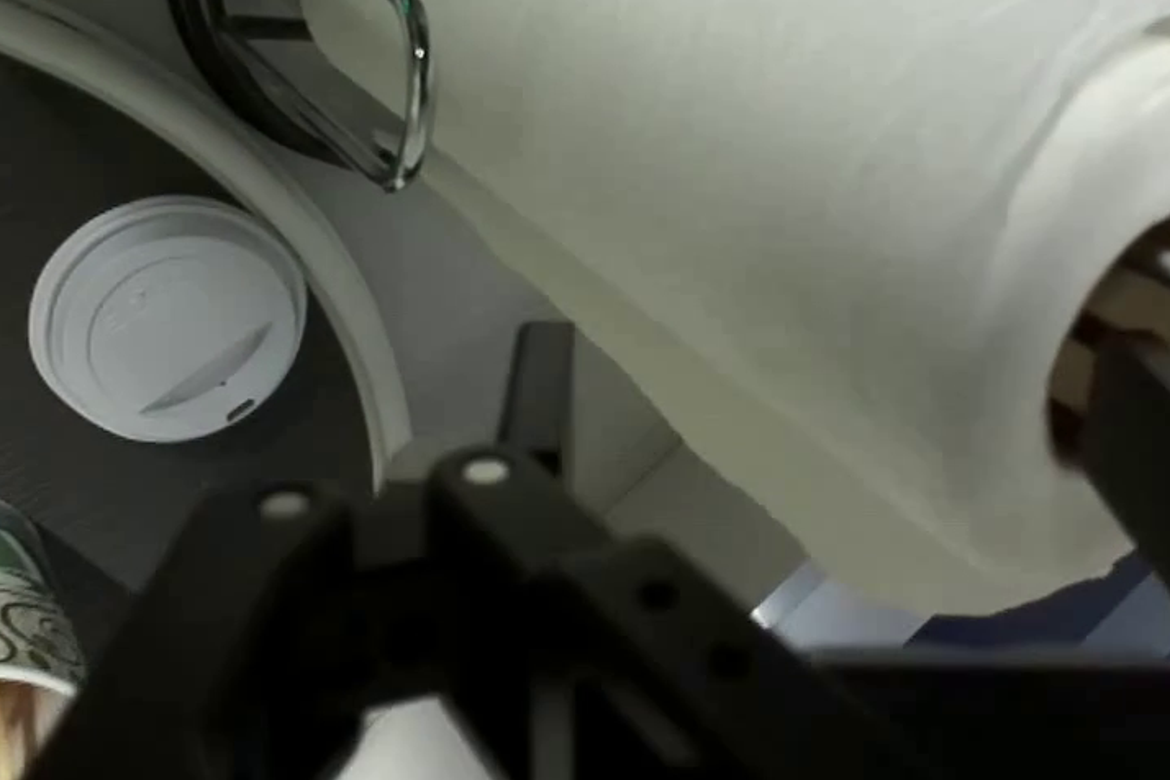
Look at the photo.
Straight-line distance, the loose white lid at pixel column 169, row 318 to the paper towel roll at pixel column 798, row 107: 0.284 metres.
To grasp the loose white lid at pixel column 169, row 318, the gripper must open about 0.088 metres.
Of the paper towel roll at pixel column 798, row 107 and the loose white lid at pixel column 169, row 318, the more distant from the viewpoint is the loose white lid.
